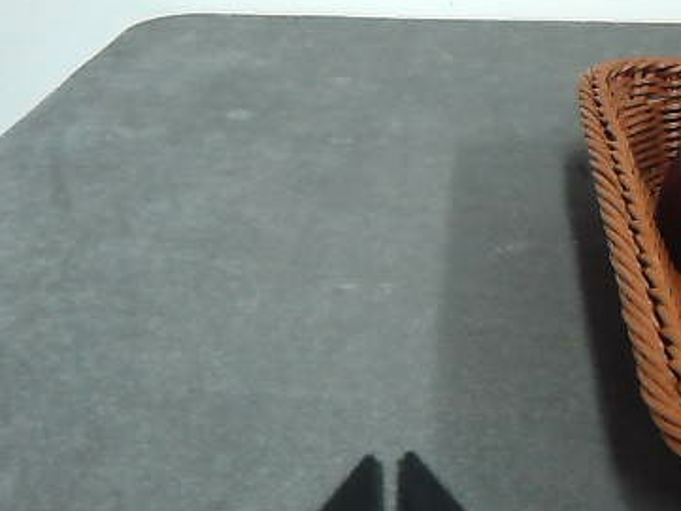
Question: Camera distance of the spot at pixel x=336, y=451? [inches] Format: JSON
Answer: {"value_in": 11.3}

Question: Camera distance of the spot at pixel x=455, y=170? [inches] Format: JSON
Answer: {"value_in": 18.3}

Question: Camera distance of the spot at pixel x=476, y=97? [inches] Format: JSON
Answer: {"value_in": 21.9}

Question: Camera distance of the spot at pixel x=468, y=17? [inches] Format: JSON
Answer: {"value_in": 27.7}

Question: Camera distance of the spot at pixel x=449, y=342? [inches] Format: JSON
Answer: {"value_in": 13.2}

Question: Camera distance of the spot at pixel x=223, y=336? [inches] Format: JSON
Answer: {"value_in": 13.5}

